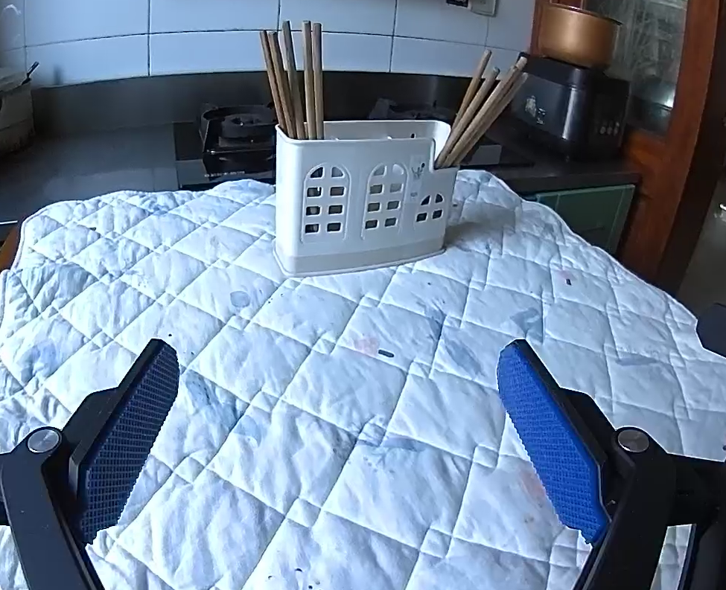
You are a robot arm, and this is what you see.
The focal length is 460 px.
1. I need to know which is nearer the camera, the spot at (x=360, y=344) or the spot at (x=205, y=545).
the spot at (x=205, y=545)
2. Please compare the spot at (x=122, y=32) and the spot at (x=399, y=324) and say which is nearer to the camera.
the spot at (x=399, y=324)
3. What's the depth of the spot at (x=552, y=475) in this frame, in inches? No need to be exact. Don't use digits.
three inches
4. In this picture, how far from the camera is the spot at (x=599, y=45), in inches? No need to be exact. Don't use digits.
thirty-five inches
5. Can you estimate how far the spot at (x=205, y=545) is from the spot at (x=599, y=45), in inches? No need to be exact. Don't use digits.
forty-seven inches
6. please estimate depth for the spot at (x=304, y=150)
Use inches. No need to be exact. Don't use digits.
fifteen inches
